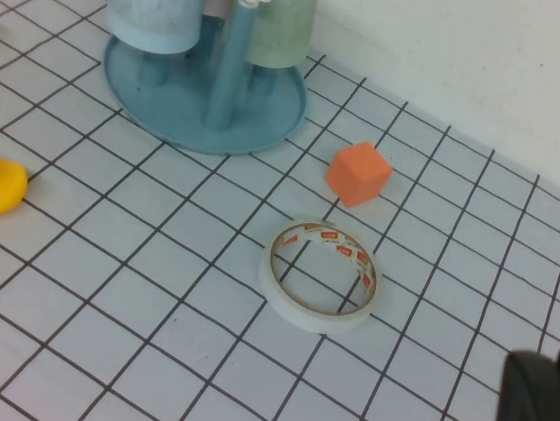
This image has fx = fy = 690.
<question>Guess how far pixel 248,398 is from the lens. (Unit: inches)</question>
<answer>Approximately 17.8 in.</answer>
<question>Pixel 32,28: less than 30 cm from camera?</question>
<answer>No.</answer>
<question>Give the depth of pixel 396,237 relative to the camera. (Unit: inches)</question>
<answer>Approximately 23.1 in.</answer>
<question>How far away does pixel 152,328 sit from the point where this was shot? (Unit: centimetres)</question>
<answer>Approximately 46.2 cm.</answer>
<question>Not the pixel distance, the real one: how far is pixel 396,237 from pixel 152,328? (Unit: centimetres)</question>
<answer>Approximately 22.8 cm.</answer>
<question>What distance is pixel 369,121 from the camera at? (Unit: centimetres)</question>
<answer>Approximately 67.2 cm.</answer>
